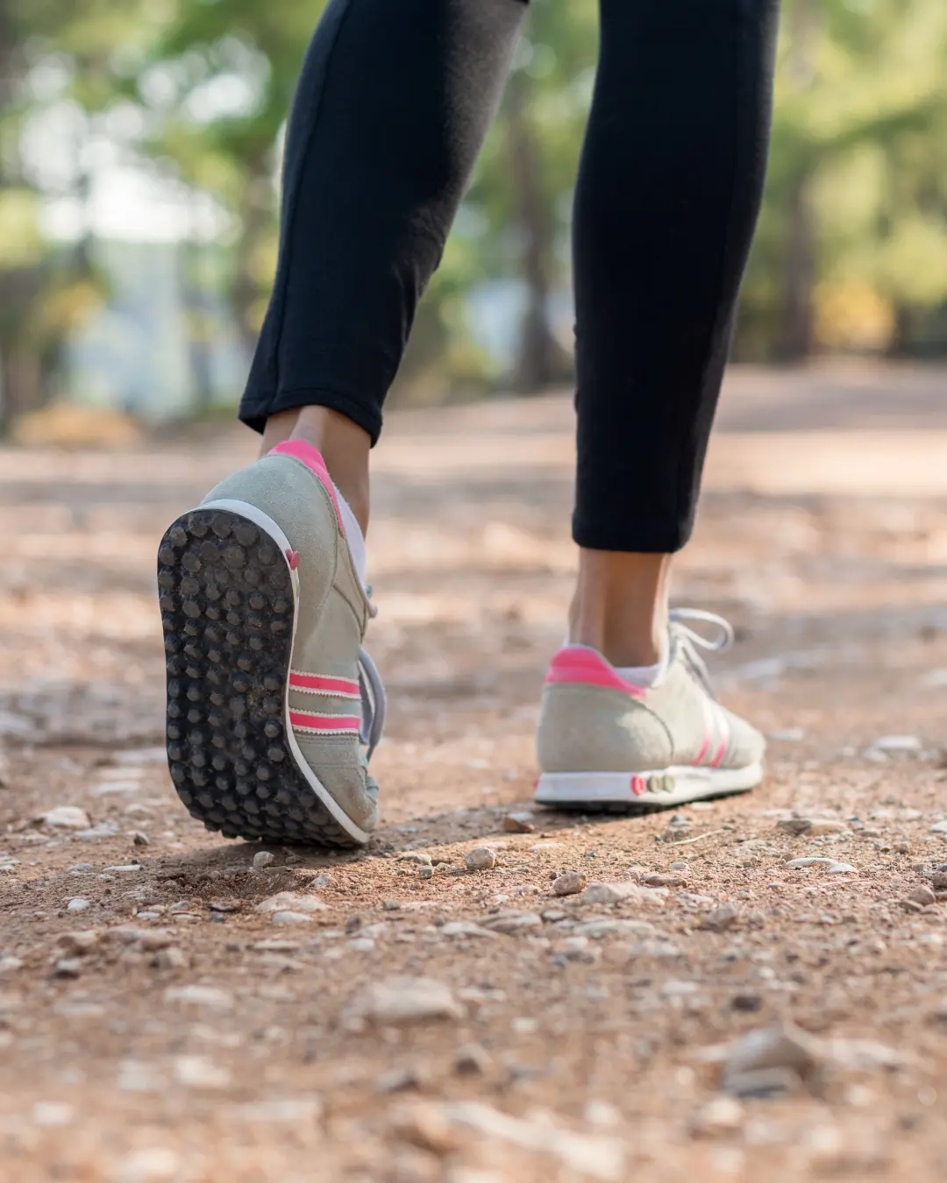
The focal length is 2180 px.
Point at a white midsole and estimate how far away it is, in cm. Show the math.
Position in the image: (290, 736)
Endpoints: (247, 502), (357, 840)
Size in the image = √((357 − 247)² + (840 − 502)²) = 355 px
Physical size ≈ 22.2 cm
Depth = focal length × physical size ÷ size in the image = 2180 × 22.2 ÷ 355 = 136.3 cm
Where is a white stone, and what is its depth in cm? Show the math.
Position in the image: (406, 1001)
Endpoints: (352, 1003), (456, 1000)
Size in the image = √((456 − 352)² + (1003 − 1000)²) = 104 px
Physical size ≈ 5.3 cm
Depth = focal length × physical size ÷ size in the image = 2180 × 5.3 ÷ 104 = 111.1 cm
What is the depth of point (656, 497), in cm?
152.3
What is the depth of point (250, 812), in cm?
139.9
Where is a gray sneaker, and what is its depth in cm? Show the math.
Position in the image: (271, 658)
Endpoints: (257, 463), (289, 842)
Size in the image = √((289 − 257)² + (842 − 463)²) = 380 px
Physical size ≈ 24.2 cm
Depth = focal length × physical size ÷ size in the image = 2180 × 24.2 ÷ 380 = 138.8 cm
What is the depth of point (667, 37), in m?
1.457
